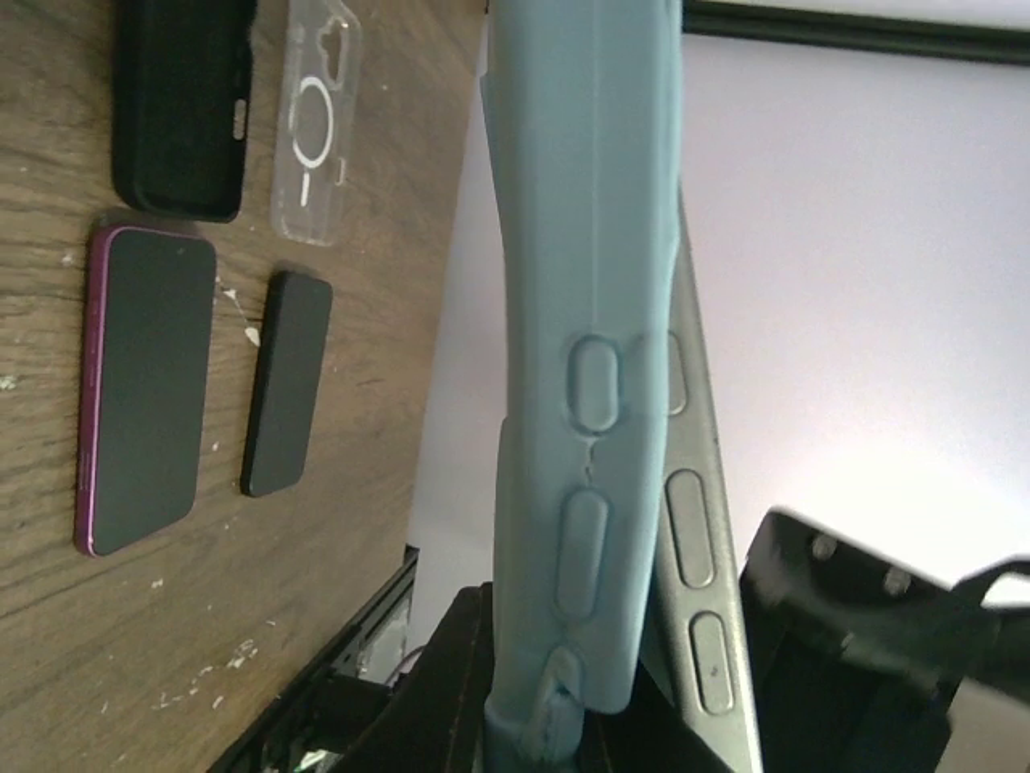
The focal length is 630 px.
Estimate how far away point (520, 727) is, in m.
0.061
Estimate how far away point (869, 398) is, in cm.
77.9
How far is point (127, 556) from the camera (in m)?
0.305
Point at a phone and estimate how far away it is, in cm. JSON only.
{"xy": [152, 277], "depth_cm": 27.7}
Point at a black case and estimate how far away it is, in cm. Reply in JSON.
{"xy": [184, 60], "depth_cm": 28.0}
